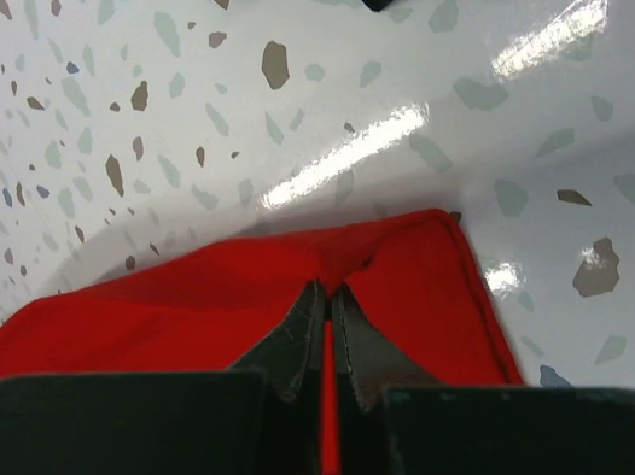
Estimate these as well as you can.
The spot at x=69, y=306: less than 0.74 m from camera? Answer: Yes.
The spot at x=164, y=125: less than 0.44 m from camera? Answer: Yes.
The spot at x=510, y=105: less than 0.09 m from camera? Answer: No.
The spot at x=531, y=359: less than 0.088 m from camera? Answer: No.
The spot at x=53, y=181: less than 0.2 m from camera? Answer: No.
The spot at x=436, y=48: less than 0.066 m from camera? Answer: No.
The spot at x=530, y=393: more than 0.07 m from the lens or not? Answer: No.
